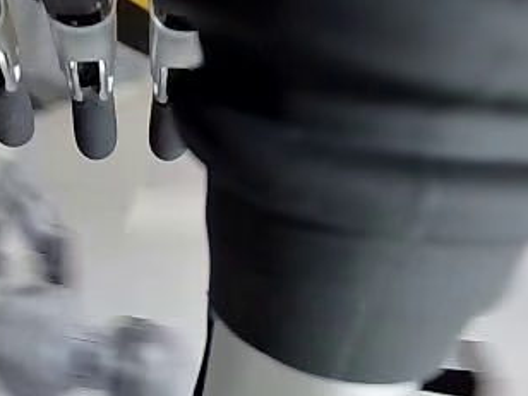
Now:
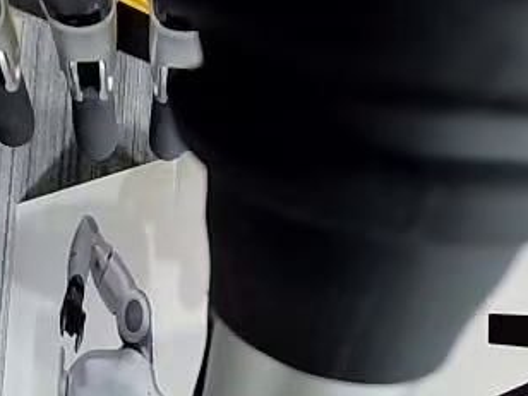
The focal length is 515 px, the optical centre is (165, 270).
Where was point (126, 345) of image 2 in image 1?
[45, 280]
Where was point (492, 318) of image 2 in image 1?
hidden
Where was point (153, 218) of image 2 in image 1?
[73, 154]
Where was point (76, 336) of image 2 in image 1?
out of view
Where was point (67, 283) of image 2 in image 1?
out of view
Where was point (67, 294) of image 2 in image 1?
out of view
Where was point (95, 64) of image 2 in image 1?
on the gripper
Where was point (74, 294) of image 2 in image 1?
out of view
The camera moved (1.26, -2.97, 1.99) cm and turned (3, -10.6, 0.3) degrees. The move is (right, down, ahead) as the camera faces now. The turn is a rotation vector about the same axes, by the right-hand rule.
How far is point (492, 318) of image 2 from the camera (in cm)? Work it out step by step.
In image 1: hidden, so can't triangulate
Estimated depth ≈ 20.4 cm
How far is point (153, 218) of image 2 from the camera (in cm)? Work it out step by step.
In image 1: (73, 154)
Lens distortion: small
Without the rotation = (73, 154) rotated by (-3, 10.6, -0.3) degrees = (169, 184)
Disparity in y = 184 − 218 = -34 px
Pixels from centre = 184 − 270 = -86 px
Depth = (focal length × move down − pixels from centre × move ahead) ÷ disparity = (515 × (-2.97) − (-86) × 1.99) ÷ (-34) = (-1529.55 − (-171.14)) ÷ (-34) = -1358.41 ÷ (-34) = 40.0 cm
